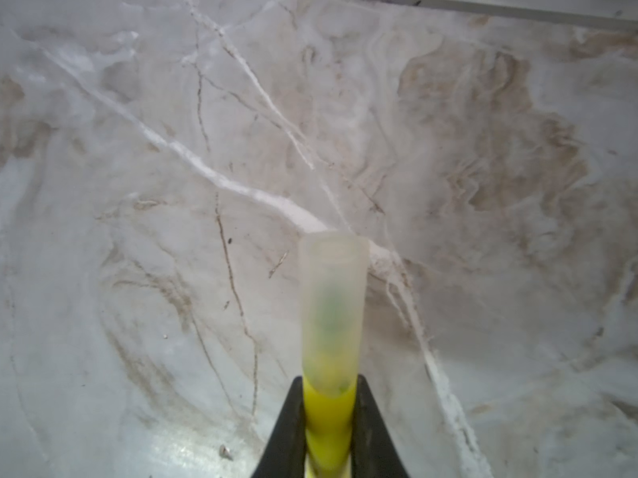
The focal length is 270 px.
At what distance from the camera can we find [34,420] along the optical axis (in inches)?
5.88

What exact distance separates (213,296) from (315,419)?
8.1 cm

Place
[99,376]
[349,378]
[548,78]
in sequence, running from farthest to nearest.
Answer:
1. [99,376]
2. [548,78]
3. [349,378]

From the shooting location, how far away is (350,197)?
125 millimetres

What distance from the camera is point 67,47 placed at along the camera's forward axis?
15.4 cm

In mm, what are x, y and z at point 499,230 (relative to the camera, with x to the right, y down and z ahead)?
(78, -3, 113)

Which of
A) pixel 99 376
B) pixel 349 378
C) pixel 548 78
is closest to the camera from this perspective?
pixel 349 378

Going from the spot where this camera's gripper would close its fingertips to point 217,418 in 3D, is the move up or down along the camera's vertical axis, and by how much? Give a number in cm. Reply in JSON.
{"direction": "down", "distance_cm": 3.1}

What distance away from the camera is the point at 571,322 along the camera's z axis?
108 mm

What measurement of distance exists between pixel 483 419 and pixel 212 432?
0.405 feet

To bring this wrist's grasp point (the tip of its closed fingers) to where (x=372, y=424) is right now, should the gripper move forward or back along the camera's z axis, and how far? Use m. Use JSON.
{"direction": "back", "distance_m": 0.024}

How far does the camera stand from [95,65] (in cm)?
15.0

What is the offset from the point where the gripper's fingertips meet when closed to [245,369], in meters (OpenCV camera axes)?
(-0.038, 0.009, 0.036)

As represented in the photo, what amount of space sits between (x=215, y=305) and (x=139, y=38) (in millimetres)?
140

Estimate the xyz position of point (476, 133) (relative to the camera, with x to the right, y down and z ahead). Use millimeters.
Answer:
(70, -44, 116)

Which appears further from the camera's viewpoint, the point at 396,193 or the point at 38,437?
the point at 38,437

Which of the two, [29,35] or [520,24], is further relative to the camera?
[29,35]

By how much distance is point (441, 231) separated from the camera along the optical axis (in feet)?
0.385

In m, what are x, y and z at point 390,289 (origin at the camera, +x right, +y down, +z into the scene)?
(0.033, 0.021, 0.120)

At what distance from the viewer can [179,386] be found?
13.6 cm

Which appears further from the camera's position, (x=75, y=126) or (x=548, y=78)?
(x=75, y=126)

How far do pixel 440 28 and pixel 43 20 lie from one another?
21.7 centimetres

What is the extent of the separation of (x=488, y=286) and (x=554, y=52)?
0.328ft

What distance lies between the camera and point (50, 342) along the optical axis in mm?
149

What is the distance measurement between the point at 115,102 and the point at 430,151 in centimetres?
16.5

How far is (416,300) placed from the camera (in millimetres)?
118

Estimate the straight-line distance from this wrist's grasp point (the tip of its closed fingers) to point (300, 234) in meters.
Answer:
0.062
